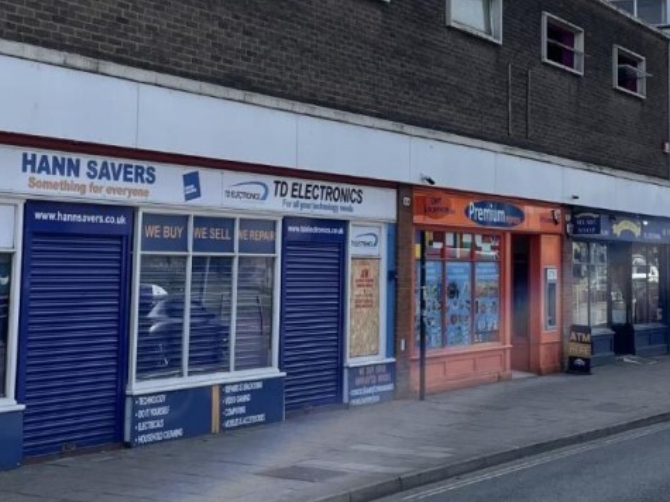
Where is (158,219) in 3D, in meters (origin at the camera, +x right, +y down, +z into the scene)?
(-1.89, -0.35, 12.26)

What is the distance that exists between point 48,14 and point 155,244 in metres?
2.64

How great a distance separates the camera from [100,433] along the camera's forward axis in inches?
462

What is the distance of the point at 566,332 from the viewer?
19892mm

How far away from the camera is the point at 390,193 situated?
15.6 m

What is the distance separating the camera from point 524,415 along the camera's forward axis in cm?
1411

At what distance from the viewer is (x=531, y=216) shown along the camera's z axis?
744 inches

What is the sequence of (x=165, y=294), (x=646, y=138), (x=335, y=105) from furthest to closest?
(x=646, y=138)
(x=335, y=105)
(x=165, y=294)

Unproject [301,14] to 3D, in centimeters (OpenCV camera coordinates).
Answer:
(-42, -304, 1413)

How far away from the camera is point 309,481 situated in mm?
9927

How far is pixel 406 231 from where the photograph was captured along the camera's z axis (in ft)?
52.1

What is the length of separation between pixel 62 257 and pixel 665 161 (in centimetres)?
1634

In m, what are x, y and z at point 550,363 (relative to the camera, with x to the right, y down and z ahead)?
(3.94, 2.06, 19.61)

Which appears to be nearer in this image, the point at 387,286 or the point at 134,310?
the point at 134,310

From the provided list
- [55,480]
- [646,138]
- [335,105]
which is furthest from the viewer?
[646,138]

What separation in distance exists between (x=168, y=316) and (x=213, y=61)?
2990 mm

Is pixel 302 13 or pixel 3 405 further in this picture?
pixel 302 13

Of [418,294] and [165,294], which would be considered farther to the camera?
[418,294]

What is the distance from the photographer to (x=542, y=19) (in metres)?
19.5

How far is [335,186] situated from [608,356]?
905cm

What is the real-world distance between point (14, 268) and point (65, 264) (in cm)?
60

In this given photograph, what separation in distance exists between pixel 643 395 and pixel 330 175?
5.95 m

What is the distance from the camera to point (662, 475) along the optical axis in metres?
9.93
